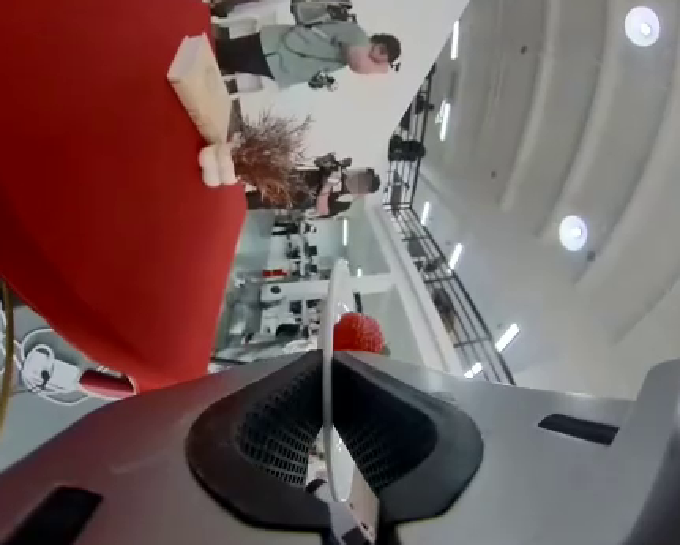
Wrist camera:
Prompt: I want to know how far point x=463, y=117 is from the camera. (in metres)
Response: By my estimate, point x=463, y=117 is 4.85 meters from the camera.

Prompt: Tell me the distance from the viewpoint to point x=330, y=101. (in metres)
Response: The photo places point x=330, y=101 at a depth of 2.60 meters.

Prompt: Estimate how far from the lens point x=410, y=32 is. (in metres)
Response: Point x=410, y=32 appears at a camera distance of 2.05 meters.

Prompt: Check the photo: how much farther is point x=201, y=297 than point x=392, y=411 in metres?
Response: The additional distance from the camera to point x=201, y=297, beyond point x=392, y=411, is 0.38 meters.

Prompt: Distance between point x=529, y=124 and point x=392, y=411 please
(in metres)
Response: The real-world distance between point x=529, y=124 and point x=392, y=411 is approximately 6.13 meters.

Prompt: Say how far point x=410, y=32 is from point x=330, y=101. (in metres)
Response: Measured point to point, point x=410, y=32 and point x=330, y=101 are 1.42 meters apart.

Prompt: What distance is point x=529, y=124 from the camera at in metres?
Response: The camera sees point x=529, y=124 at a depth of 3.66 meters.

